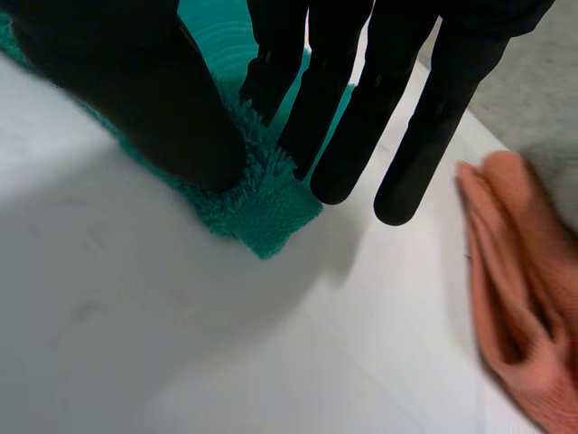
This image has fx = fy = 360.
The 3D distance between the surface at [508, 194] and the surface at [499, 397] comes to 13.7 centimeters.
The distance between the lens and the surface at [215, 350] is 10.1 centimeters.
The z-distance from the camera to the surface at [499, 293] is 19.2 centimeters.
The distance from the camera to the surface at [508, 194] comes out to 24.3 centimeters.
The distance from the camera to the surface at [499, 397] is 16.4 centimeters.
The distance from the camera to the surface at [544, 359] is 15.8 centimeters.
